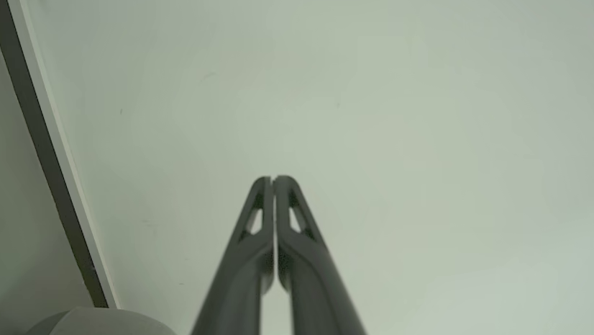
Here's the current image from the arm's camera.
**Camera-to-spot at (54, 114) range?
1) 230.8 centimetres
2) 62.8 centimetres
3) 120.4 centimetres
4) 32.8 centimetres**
2

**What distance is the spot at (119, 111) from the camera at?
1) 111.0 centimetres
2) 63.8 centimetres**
2

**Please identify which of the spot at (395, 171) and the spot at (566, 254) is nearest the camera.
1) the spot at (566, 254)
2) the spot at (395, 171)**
2

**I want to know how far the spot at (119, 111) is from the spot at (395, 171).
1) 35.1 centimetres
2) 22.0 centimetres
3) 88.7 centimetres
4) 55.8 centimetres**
4

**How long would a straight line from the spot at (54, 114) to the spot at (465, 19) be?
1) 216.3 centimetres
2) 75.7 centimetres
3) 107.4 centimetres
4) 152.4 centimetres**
2

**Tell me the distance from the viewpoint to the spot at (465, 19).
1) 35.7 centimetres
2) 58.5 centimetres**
2

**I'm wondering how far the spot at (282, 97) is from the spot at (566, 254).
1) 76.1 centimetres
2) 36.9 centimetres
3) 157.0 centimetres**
1

